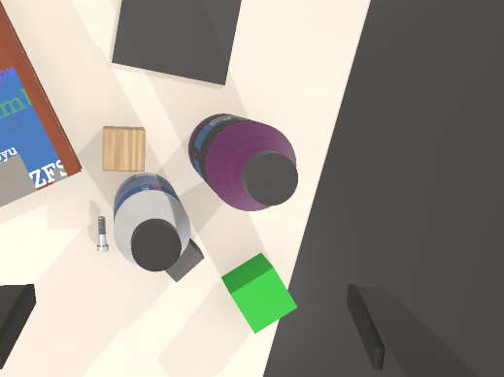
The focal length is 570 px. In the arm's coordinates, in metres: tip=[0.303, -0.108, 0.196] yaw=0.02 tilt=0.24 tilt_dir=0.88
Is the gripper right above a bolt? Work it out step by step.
Bolt: at (102, 235)
Going straight down, the gripper lands at: (142, 155)
Error right in the picture ≈ -0.031 m
Error up in the picture ≈ -0.066 m
Picture right, in the arm's axes = (cos(yaw), sin(yaw)) = (cos(0.02), sin(0.02)) = (1.000, 0.020)
Picture up, in the arm's axes = (-sin(yaw), cos(yaw)) = (-0.020, 1.000)
Move = error right * picture right + error up * picture up = -0.031 * (1.000, 0.020) + (-0.066) * (-0.020, 1.000) = (-0.030, -0.067) m
New position = tip + move = (0.303, -0.108) + (-0.030, -0.067) = (0.273, -0.175) m
Distance to move = sqrt((-0.030)^2 + (-0.067)^2) = 0.073 m
Lined up (within 0.02 m)? 0.073 >= 0.02, so no
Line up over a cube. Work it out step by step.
Cube: at (123, 148)
Going straight down, the gripper lands at: (142, 155)
Error right in the picture ≈ -0.013 m
Error up in the picture ≈ 0.005 m
Picture right, in the arm's axes = (cos(yaw), sin(yaw)) = (cos(0.02), sin(0.02)) = (1.000, 0.020)
Picture up, in the arm's axes = (-sin(yaw), cos(yaw)) = (-0.020, 1.000)
Move = error right * picture right + error up * picture up = -0.013 * (1.000, 0.020) + 0.005 * (-0.020, 1.000) = (-0.013, 0.005) m
New position = tip + move = (0.303, -0.108) + (-0.013, 0.005) = (0.290, -0.103) m
Distance to move = sqrt((-0.013)^2 + 0.005^2) = 0.014 m
Lined up before moving (within 0.02 m)? 0.014 < 0.02, so yes
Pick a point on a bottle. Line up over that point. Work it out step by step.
Bottle: at (150, 222)
Going straight down, the gripper lands at: (142, 155)
Error right in the picture ≈ 0.000 m
Error up in the picture ≈ -0.029 m
Picture right, in the arm's axes = (cos(yaw), sin(yaw)) = (cos(0.02), sin(0.02)) = (1.000, 0.020)
Picture up, in the arm's axes = (-sin(yaw), cos(yaw)) = (-0.020, 1.000)
Move = error right * picture right + error up * picture up = 0.000 * (1.000, 0.020) + (-0.029) * (-0.020, 1.000) = (0.001, -0.029) m
New position = tip + move = (0.303, -0.108) + (0.001, -0.029) = (0.304, -0.137) m
Distance to move = sqrt(0.001^2 + (-0.029)^2) = 0.029 m
Lined up before moving (within 0.02 m)? 0.029 >= 0.02, so no
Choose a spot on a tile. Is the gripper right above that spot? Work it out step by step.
Tile: at (180, 16)
Going straight down, the gripper lands at: (142, 155)
Error right in the picture ≈ 0.033 m
Error up in the picture ≈ 0.103 m
Picture right, in the arm's axes = (cos(yaw), sin(yaw)) = (cos(0.02), sin(0.02)) = (1.000, 0.020)
Picture up, in the arm's axes = (-sin(yaw), cos(yaw)) = (-0.020, 1.000)
Move = error right * picture right + error up * picture up = 0.033 * (1.000, 0.020) + 0.103 * (-0.020, 1.000) = (0.031, 0.104) m
New position = tip + move = (0.303, -0.108) + (0.031, 0.104) = (0.334, -0.004) m
Distance to move = sqrt(0.031^2 + 0.104^2) = 0.109 m
Lined up (within 0.02 m)? 0.109 >= 0.02, so no
